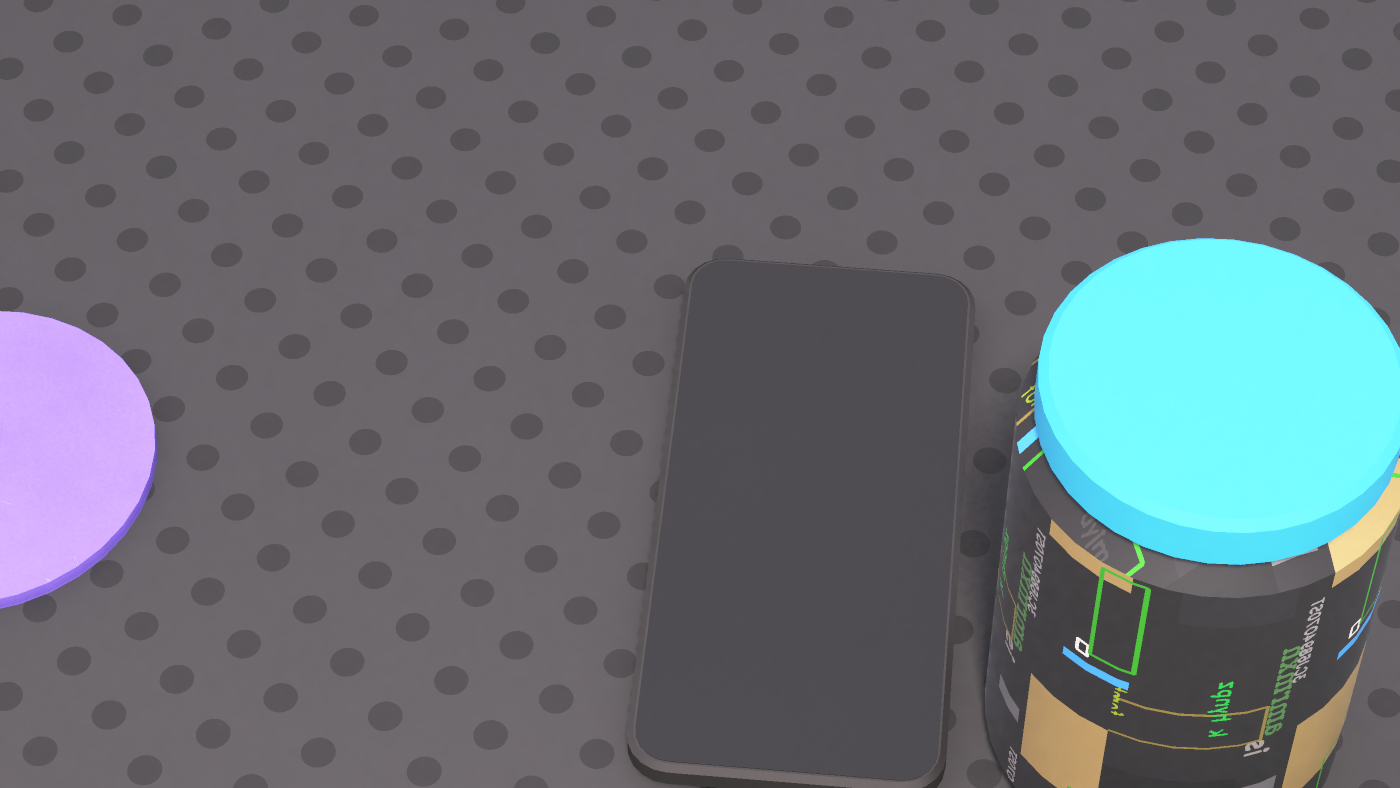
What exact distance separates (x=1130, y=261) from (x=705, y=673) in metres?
0.15

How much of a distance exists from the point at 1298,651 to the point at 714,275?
0.22 metres

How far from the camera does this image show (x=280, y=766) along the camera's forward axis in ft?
2.64

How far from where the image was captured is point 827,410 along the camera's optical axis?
0.86 m

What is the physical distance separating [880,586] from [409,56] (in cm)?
21.6

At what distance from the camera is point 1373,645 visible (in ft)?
2.70

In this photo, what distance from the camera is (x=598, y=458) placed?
858mm

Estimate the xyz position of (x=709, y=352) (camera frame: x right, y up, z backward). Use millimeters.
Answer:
(2, 10, -868)

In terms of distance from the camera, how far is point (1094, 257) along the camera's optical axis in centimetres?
89.6

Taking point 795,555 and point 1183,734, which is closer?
point 1183,734

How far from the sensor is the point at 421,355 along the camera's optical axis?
87.8 centimetres

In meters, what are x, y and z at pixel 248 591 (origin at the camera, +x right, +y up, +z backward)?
(-0.108, -0.047, -0.835)

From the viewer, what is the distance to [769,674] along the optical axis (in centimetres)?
81.0

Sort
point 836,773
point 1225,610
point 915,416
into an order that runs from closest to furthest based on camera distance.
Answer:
1. point 1225,610
2. point 836,773
3. point 915,416

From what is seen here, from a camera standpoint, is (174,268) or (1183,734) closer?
(1183,734)

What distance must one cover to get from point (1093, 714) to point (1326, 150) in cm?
23.3

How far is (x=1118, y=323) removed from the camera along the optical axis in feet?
2.34
